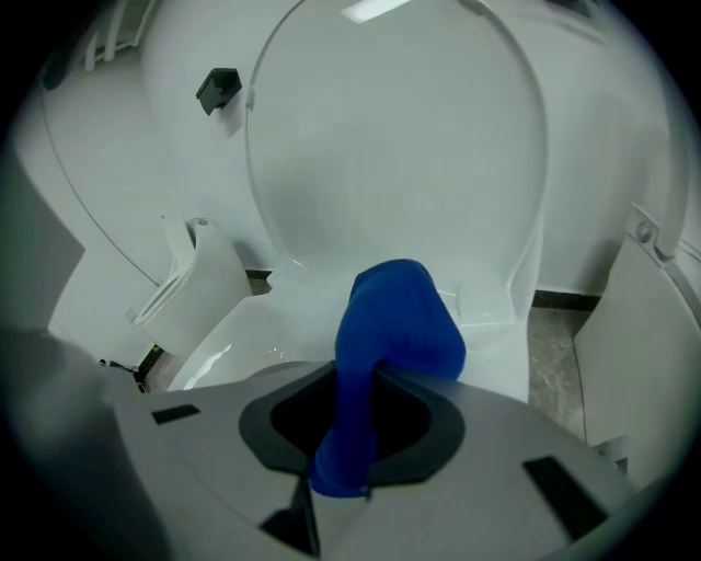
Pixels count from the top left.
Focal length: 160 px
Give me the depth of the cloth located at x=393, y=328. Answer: ~3.9 inches
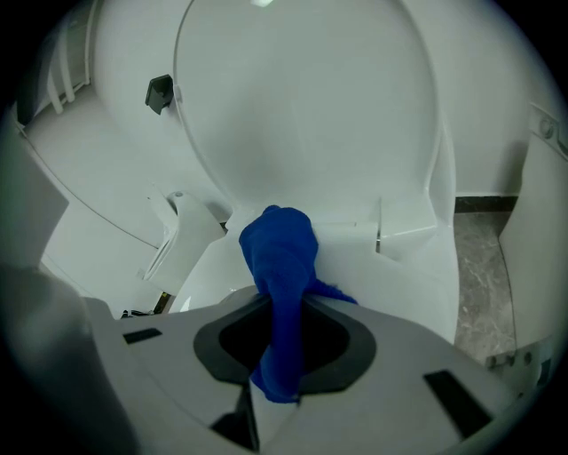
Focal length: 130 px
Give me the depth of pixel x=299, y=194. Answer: ~7.2 inches
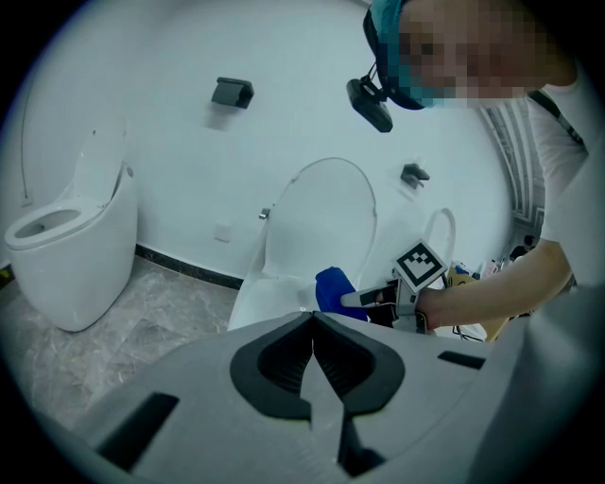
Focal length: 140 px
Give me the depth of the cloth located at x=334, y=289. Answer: ~11.2 inches
